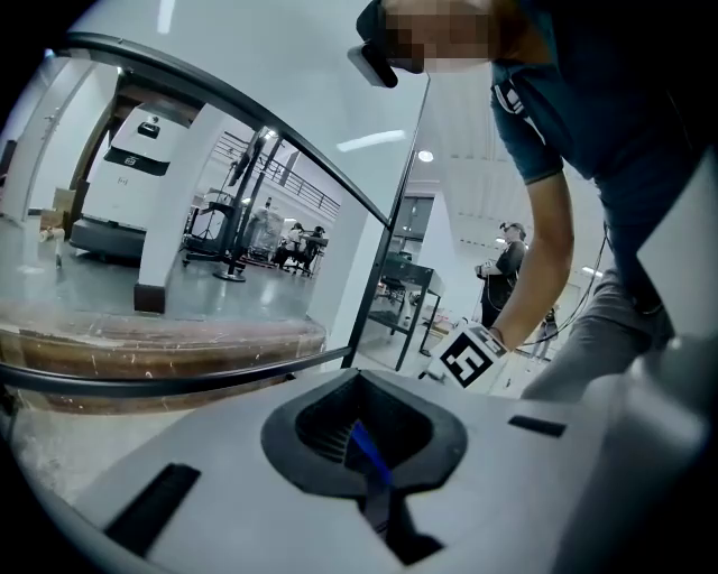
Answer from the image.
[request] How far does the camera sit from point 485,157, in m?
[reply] 1.70 meters
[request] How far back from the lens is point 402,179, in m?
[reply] 0.49 meters
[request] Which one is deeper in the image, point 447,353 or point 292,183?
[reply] point 292,183
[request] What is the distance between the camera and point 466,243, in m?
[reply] 4.57 meters
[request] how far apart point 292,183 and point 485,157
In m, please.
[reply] 4.13 meters
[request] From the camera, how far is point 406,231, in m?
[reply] 5.65 meters
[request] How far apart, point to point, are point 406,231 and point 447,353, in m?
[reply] 6.03 meters
